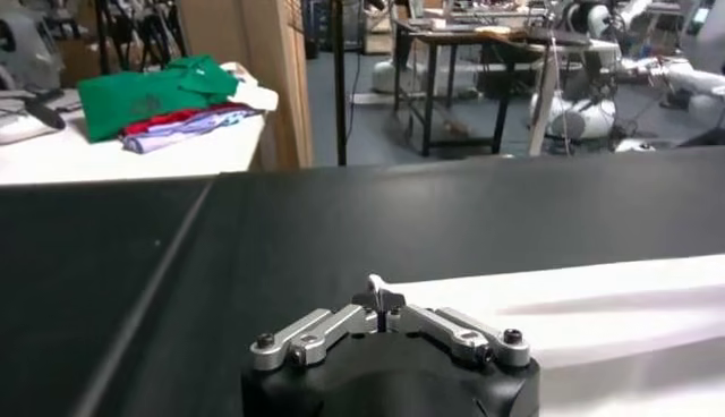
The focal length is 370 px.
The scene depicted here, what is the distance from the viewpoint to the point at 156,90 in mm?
724

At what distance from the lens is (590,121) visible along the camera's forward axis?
2.573 metres

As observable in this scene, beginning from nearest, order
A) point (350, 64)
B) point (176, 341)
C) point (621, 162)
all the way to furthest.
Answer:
point (176, 341) < point (621, 162) < point (350, 64)

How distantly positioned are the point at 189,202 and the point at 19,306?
0.199 metres

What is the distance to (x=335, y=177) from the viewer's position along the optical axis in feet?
1.771

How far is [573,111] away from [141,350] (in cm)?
289.5

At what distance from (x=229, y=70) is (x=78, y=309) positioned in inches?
26.47

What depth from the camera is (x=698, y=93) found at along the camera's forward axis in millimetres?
1440

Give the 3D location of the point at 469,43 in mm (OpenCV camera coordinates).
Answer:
(577, -901, 2011)

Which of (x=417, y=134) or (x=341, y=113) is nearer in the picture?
(x=341, y=113)

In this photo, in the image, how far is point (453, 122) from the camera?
307.1 cm

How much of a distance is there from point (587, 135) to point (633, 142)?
25.20 inches

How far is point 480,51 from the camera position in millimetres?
3941

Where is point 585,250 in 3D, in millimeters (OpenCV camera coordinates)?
(238, 44, 396)

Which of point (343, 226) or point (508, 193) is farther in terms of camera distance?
point (508, 193)

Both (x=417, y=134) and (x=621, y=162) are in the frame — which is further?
(x=417, y=134)

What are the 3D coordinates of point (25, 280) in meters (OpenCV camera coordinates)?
(-0.336, 0.070, 0.366)

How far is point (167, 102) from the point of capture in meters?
0.715

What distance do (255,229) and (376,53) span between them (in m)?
5.754

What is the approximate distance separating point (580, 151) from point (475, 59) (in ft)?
6.373

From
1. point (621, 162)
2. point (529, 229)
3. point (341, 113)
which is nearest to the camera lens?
point (529, 229)

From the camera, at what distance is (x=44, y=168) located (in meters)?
0.586

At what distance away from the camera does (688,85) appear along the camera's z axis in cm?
142.1
